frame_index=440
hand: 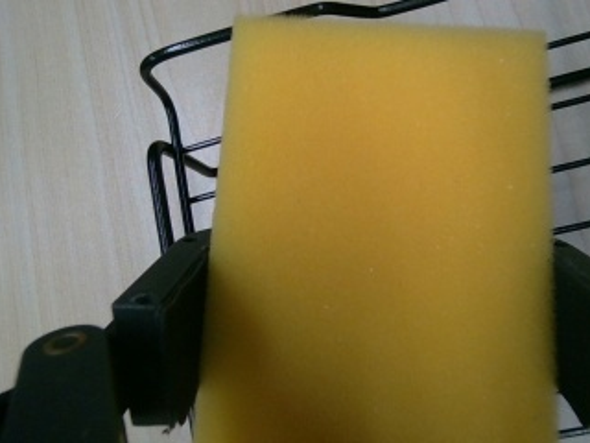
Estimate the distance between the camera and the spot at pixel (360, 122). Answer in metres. 0.076
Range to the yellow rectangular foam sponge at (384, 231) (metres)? 0.073
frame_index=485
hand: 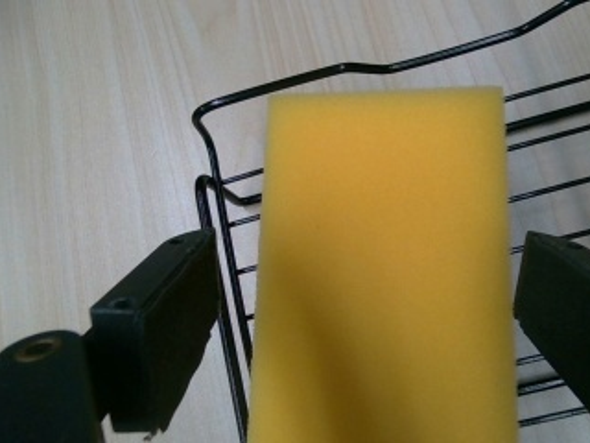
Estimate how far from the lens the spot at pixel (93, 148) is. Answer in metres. 0.216
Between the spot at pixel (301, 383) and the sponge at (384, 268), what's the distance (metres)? 0.037
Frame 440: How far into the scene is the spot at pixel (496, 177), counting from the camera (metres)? 0.073
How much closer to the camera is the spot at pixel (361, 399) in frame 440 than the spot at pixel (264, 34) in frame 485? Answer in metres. 0.135
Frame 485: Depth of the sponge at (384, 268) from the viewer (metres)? 0.108
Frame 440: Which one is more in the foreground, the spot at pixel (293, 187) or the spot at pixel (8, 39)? spot at pixel (293, 187)
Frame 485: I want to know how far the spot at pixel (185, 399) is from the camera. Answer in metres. 0.182
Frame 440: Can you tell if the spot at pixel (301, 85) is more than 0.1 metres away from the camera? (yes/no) no
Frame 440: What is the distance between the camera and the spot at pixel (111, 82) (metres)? 0.187
